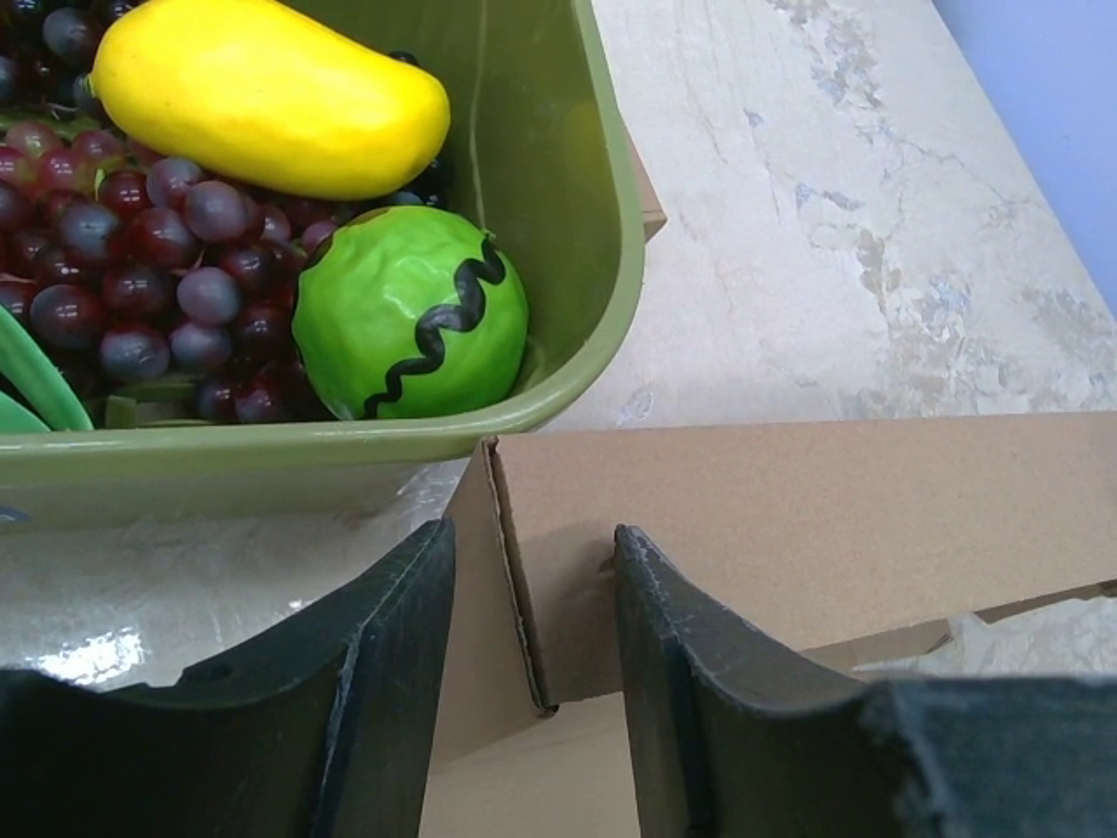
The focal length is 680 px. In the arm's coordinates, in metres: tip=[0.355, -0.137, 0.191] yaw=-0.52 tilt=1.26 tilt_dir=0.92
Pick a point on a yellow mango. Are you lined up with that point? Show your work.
Yellow mango: at (246, 88)
Spot straight below the gripper: (532, 537)
Error right in the picture ≈ -0.087 m
Error up in the picture ≈ 0.161 m
Picture right, in the arm's axes = (cos(yaw), sin(yaw)) = (cos(-0.52), sin(-0.52)) = (0.868, -0.497)
Picture up, in the arm's axes = (-sin(yaw), cos(yaw)) = (0.497, 0.868)
Move = error right × picture right + error up × picture up = -0.087 × (0.868, -0.497) + 0.161 × (0.497, 0.868) = (0.005, 0.183) m
New position = tip + move = (0.355, -0.137) + (0.005, 0.183) = (0.360, 0.046) m
Distance to move = √(0.005² + 0.183²) = 0.183 m
Lined up (within 0.02 m)? 0.183 ≥ 0.02, so no
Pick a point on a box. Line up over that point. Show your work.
Box: at (843, 533)
Spot straight below the gripper: (532, 537)
Error right in the picture ≈ 0.086 m
Error up in the picture ≈ 0.007 m
Picture right, in the arm's axes = (cos(yaw), sin(yaw)) = (cos(-0.52), sin(-0.52)) = (0.868, -0.497)
Picture up, in the arm's axes = (-sin(yaw), cos(yaw)) = (0.497, 0.868)
Move = error right × picture right + error up × picture up = 0.086 × (0.868, -0.497) + 0.007 × (0.497, 0.868) = (0.078, -0.037) m
New position = tip + move = (0.355, -0.137) + (0.078, -0.037) = (0.433, -0.174) m
Distance to move = √(0.078² + (-0.037)²) = 0.086 m
Lined up before moving (within 0.02 m)? 0.086 ≥ 0.02, so no
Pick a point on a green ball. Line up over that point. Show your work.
Green ball: at (409, 327)
Spot straight below the gripper: (532, 537)
Error right in the picture ≈ -0.024 m
Error up in the picture ≈ 0.075 m
Picture right, in the arm's axes = (cos(yaw), sin(yaw)) = (cos(-0.52), sin(-0.52)) = (0.868, -0.497)
Picture up, in the arm's axes = (-sin(yaw), cos(yaw)) = (0.497, 0.868)
Move = error right × picture right + error up × picture up = -0.024 × (0.868, -0.497) + 0.075 × (0.497, 0.868) = (0.016, 0.077) m
New position = tip + move = (0.355, -0.137) + (0.016, 0.077) = (0.371, -0.060) m
Distance to move = √(0.016² + 0.077²) = 0.079 m
Lined up before moving (within 0.02 m)? 0.079 ≥ 0.02, so no
